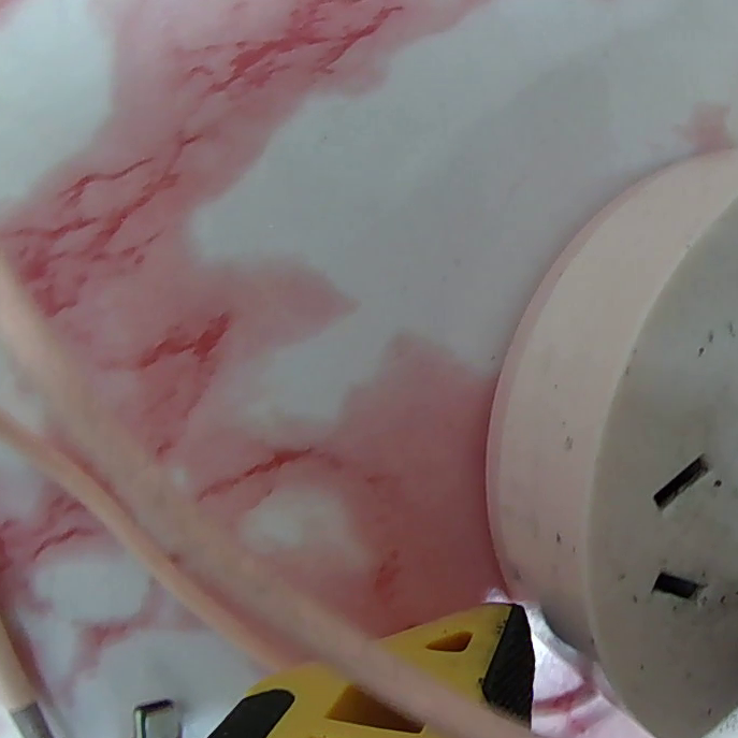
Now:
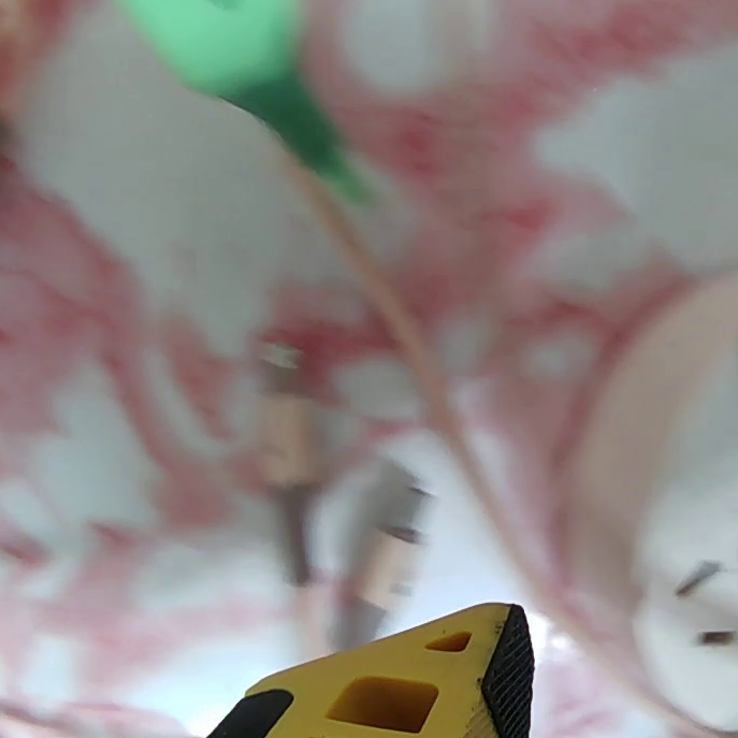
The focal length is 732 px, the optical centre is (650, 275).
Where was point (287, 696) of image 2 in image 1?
on the gripper
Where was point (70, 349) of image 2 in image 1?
out of view
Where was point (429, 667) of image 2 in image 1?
on the gripper
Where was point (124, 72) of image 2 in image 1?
out of view
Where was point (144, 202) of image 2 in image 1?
out of view
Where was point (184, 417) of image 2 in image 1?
out of view
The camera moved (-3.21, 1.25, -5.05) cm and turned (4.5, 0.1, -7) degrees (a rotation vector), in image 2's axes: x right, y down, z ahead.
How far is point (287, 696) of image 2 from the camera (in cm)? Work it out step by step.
In image 1: it moves with the camera, so can't triangulate
Depth by eye ~ 6.0 cm
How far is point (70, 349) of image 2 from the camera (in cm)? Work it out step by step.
In image 1: out of view, so can't triangulate
Depth by eye ~ 8.4 cm
